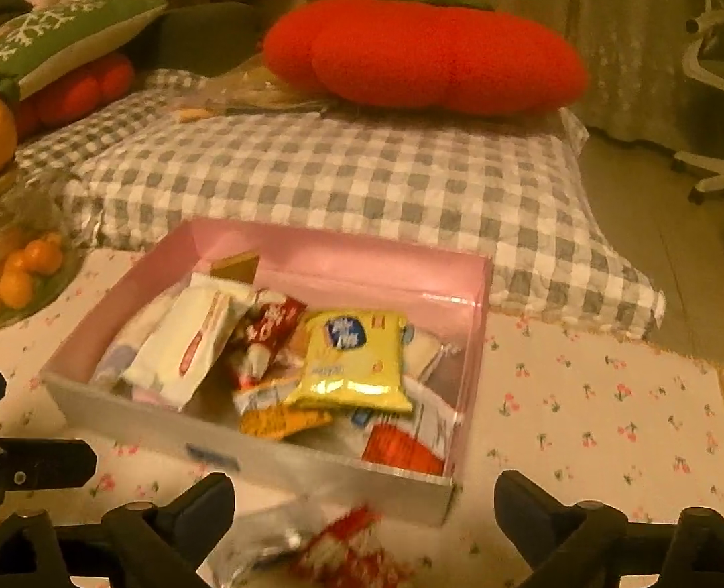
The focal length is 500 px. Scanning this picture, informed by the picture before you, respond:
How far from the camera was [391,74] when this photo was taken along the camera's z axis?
435mm

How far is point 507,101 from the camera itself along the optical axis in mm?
459

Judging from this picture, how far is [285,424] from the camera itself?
24.7 centimetres

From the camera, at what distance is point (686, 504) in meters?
0.229

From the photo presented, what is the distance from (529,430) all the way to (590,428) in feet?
0.136

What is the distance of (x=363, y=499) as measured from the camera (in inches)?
8.92

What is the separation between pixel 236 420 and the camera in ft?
0.927

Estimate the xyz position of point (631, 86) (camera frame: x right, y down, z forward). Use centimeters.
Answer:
(100.3, -82.1, 158.5)

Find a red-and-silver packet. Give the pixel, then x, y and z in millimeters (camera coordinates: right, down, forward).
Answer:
[344, 561], at (-7, 112, 189)

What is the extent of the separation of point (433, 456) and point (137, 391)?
0.172 m

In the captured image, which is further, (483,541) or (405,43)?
(405,43)

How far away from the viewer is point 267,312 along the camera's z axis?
30.3 centimetres

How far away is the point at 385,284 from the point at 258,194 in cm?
13.4

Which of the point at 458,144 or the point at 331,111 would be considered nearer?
the point at 458,144

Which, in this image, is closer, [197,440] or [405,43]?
[197,440]

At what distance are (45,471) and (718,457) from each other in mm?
369

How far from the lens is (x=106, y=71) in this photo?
687 millimetres

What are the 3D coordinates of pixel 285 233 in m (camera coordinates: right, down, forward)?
(-0.060, -0.048, 0.390)
